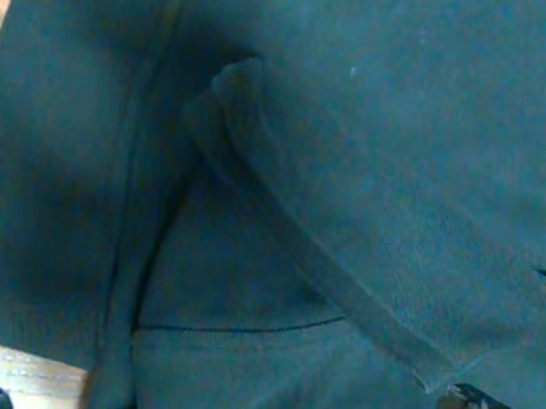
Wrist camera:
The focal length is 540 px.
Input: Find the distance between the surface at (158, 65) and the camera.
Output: 22.5 cm
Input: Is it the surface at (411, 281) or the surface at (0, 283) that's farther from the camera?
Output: the surface at (411, 281)
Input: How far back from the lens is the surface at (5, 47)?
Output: 21.0 cm
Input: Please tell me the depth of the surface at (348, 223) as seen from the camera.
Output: 23.0 cm
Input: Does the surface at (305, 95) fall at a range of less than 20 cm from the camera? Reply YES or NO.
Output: NO
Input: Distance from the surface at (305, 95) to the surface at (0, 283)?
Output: 14.5 cm
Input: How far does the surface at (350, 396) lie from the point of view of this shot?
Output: 21.7 cm
